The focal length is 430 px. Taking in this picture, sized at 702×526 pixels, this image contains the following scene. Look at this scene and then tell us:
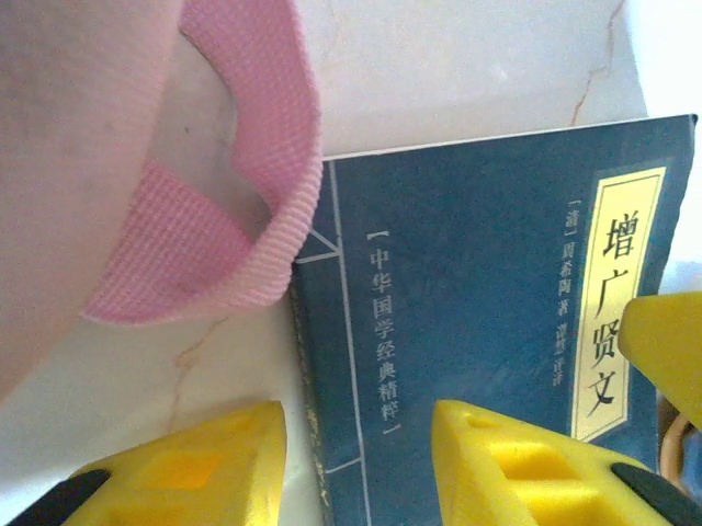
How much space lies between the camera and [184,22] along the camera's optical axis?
0.221ft

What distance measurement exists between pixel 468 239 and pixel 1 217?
8.5 centimetres

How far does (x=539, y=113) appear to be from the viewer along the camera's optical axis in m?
0.113

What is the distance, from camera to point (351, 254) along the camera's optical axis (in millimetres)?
87

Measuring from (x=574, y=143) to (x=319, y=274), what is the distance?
0.073 m

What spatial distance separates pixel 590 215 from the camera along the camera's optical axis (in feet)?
0.386

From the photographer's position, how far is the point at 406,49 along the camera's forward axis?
0.091m

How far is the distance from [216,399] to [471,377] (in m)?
0.063

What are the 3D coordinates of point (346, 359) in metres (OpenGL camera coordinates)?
(-0.001, -0.021, -0.093)

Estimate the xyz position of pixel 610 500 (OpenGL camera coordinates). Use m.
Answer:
(0.034, -0.031, -0.056)

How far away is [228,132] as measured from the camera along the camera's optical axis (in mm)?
77

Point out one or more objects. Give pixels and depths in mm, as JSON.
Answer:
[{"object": "cover", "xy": [483, 329], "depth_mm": 109}, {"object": "looped strap", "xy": [263, 186], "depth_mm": 74}]

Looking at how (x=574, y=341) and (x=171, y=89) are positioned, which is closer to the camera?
(x=171, y=89)

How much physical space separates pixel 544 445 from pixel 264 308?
5.7 centimetres

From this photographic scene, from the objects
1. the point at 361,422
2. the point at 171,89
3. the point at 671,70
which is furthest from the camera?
the point at 671,70

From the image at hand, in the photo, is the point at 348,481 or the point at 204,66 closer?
the point at 204,66

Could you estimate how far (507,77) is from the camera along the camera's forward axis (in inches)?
4.14

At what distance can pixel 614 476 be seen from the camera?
0.060 m
